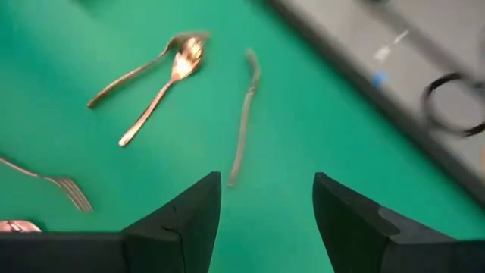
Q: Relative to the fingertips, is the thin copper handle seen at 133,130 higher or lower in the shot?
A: Higher
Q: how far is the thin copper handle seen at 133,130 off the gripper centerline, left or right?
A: Left 14 centimeters
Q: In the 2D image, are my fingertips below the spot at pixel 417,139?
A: Yes
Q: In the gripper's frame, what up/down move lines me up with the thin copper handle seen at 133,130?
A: Down 4 centimeters
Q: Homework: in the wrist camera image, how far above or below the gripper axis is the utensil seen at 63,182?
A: Down 9 centimeters
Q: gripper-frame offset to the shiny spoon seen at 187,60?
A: Left 8 centimeters, up 4 centimeters and forward 24 centimeters
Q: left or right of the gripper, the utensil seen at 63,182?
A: Left
